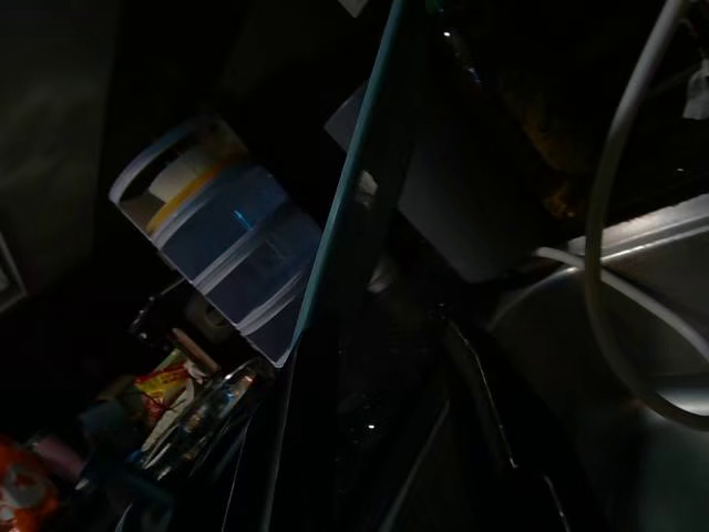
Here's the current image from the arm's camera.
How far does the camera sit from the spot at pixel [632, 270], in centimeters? ~39.4 centimeters
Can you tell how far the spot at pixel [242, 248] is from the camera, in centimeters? ~70.2 centimeters
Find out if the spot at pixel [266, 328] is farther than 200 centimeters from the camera no
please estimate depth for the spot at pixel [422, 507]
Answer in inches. ~14.2 inches
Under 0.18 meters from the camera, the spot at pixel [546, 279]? no
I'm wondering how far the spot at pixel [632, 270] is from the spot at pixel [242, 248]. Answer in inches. ~20.6 inches
